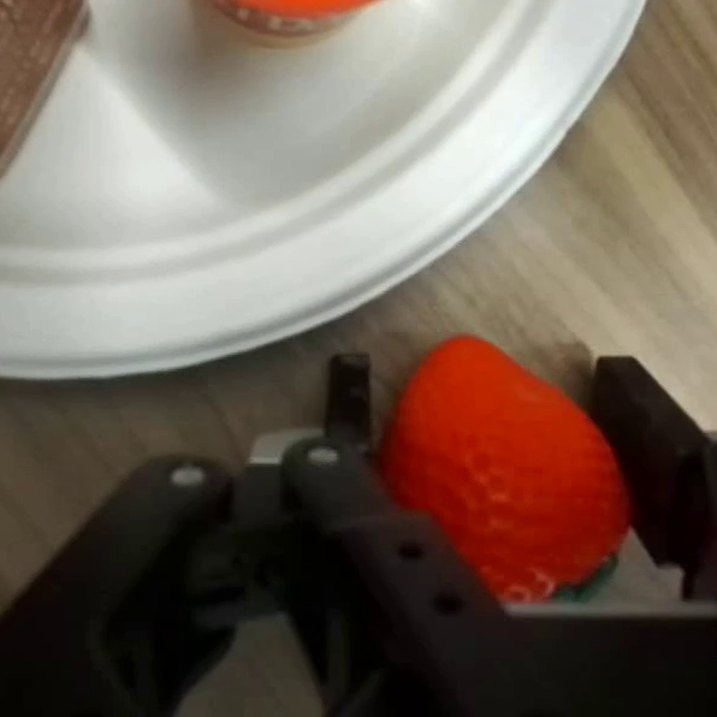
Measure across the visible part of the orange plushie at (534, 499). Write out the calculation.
True size ≈ 4.5 cm
Edge pixels: (410, 377), (610, 573)
Size in the image = sqrt((610 - 410)^2 + (573 - 377)^2) = 280 px
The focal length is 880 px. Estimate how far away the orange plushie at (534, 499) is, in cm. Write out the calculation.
Distance from the camera = focal length * true size / size in the image = 880 * 4.5 / 280 = 14.1 cm
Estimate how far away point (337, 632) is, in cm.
10.4
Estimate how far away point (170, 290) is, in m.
0.15
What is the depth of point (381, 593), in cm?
8.9
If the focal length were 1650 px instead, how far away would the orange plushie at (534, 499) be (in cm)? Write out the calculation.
Distance from the camera = focal length * true size / size in the image = 1650 * 4.5 / 280 = 26.5 cm
